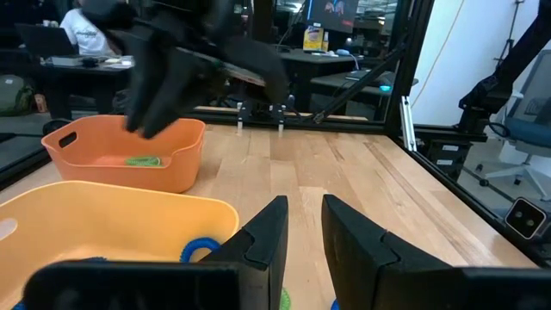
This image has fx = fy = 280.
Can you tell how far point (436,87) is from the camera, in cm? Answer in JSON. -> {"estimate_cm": 305.9}
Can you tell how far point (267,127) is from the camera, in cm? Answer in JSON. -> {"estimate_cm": 74.7}
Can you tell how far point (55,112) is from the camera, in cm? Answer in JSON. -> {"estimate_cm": 229.5}
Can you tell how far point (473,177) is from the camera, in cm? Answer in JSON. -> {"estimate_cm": 234.2}
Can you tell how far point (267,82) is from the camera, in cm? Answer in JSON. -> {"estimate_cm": 22.0}
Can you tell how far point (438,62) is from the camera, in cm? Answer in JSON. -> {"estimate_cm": 295.6}
